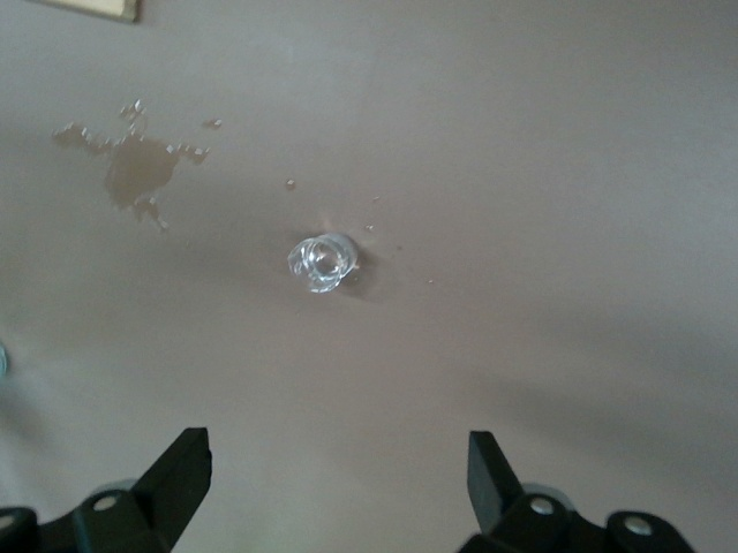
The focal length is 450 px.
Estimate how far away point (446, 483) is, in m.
0.472
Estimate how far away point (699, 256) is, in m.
0.367
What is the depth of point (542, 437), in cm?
43.5
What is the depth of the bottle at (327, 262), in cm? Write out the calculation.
Actual size: about 5.1 cm
Opposite edges: (305, 240), (342, 277)
Apparent size = sqrt((342 - 305)^2 + (277 - 240)^2) = 52 px
Distance from the camera = focal length * actual size / apparent size = 450 * 5.1 / 52 = 44.1 cm
